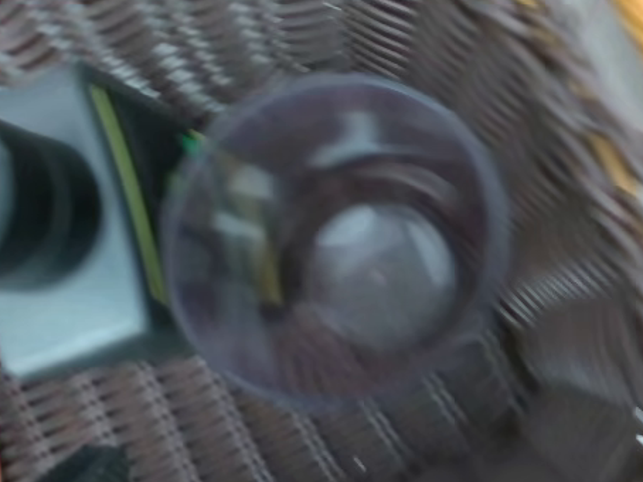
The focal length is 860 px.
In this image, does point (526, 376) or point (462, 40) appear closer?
point (462, 40)

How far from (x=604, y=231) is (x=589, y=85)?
0.03 m

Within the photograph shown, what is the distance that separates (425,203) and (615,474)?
0.10 meters

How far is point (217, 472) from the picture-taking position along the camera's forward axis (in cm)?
27.2

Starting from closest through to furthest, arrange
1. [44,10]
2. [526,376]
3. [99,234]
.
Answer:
1. [99,234]
2. [44,10]
3. [526,376]

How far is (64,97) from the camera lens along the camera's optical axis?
17.7cm

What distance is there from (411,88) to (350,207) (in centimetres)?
4.2

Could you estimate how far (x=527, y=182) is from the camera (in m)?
0.21

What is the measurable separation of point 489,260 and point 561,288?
34mm

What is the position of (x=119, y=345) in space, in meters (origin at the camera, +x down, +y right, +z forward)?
(0.021, -0.040, 0.172)

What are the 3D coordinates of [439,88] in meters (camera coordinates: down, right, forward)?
(-0.040, 0.031, 0.228)

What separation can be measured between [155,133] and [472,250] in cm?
9.8

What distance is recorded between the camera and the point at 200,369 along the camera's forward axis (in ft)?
0.90

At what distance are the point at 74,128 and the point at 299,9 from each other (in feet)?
0.27

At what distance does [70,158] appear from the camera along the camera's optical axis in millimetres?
169

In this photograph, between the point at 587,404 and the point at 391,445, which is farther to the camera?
the point at 391,445

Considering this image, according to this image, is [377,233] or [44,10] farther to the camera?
[377,233]

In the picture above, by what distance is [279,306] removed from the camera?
0.810 feet

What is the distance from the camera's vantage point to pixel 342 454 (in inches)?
10.46

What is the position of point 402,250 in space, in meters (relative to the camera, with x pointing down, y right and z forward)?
(0.003, 0.025, 0.263)

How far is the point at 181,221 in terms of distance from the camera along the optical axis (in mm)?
199

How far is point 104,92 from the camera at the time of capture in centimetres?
18.8

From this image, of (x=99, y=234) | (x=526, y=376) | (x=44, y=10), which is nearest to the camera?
(x=99, y=234)
